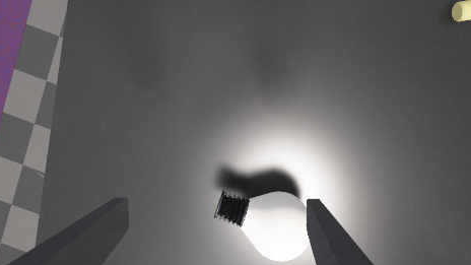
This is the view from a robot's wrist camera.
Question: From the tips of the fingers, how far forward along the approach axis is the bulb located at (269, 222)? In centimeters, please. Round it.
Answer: About 4 centimeters.

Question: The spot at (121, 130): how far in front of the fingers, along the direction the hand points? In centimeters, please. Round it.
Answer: About 8 centimeters.

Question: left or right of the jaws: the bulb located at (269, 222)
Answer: Right.

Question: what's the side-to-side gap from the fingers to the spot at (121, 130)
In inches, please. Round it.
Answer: 3 inches to the left.

